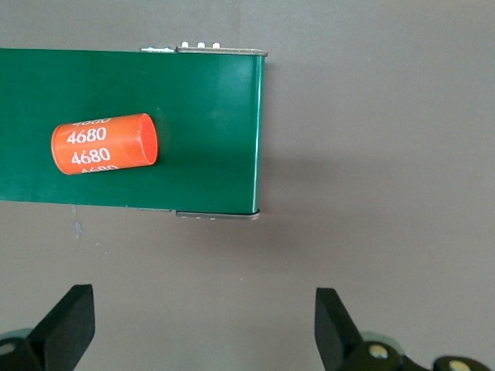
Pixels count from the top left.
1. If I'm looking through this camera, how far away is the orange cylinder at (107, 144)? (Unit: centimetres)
Roughly 31.7 cm.
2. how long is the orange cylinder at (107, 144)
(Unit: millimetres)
That's around 89 mm.
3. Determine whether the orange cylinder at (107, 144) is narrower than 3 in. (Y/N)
Y
